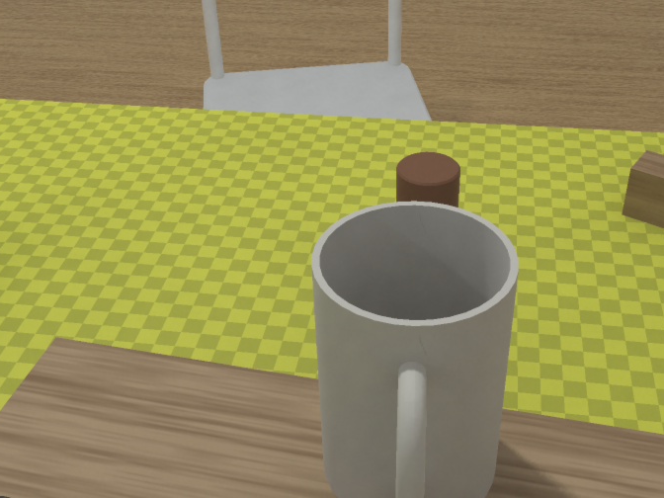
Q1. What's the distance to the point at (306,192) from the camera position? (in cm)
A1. 58 centimeters

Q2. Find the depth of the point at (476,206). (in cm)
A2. 56 centimeters

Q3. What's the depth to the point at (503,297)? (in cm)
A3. 31 centimeters

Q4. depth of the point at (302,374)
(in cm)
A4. 45 centimeters

